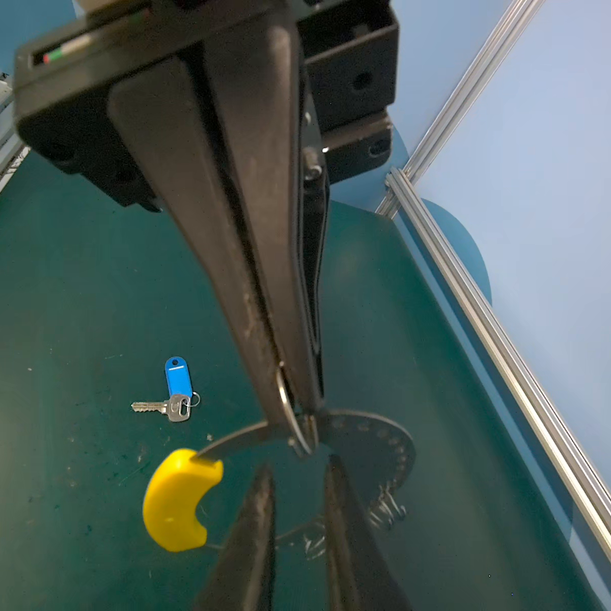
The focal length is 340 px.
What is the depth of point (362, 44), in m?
0.091
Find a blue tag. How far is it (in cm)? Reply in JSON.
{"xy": [177, 372], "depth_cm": 35.7}
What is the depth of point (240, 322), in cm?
8.0
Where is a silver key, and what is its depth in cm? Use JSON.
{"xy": [174, 408], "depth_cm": 33.3}
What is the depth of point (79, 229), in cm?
42.8
